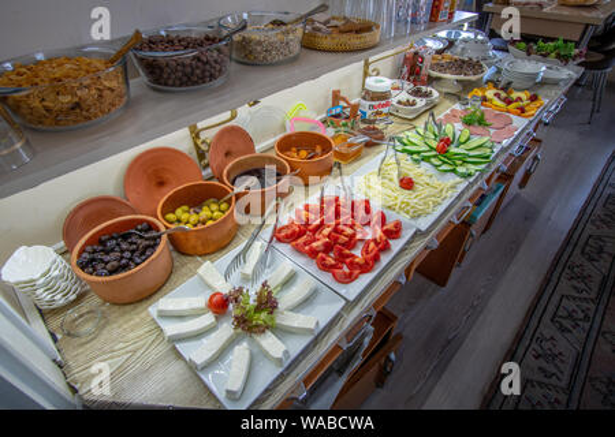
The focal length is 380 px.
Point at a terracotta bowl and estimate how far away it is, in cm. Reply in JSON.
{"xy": [133, 277], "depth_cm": 71.6}
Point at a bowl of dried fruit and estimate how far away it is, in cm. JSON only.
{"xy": [123, 258], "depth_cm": 72.8}
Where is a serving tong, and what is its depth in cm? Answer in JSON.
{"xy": [269, 242], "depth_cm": 87.9}
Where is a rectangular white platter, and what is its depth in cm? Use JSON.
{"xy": [258, 359], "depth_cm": 67.6}
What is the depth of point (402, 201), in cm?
100.0
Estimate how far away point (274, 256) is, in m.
0.859
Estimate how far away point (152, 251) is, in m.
0.757
